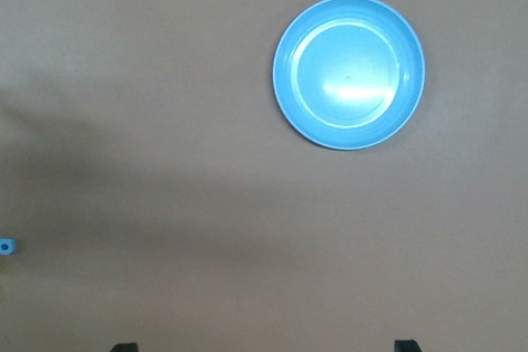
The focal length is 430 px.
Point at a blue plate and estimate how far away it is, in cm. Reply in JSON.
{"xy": [350, 67], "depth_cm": 57.9}
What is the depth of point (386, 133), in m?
0.571
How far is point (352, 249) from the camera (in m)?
0.612
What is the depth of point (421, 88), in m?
0.561
